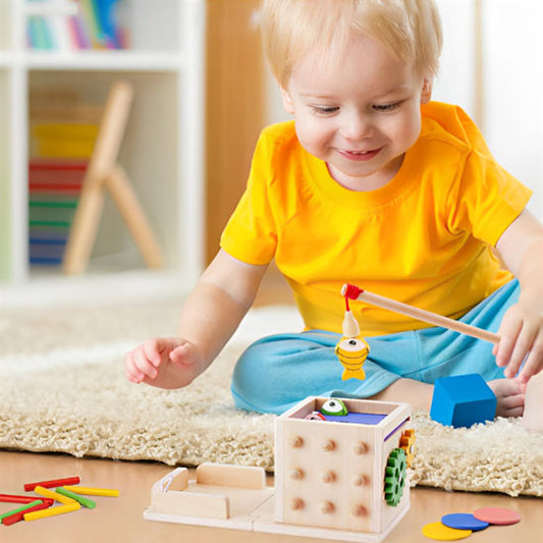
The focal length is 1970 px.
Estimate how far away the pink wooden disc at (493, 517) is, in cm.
193.6
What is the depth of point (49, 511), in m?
1.96
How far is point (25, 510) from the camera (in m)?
1.95
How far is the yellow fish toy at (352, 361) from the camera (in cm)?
196.5
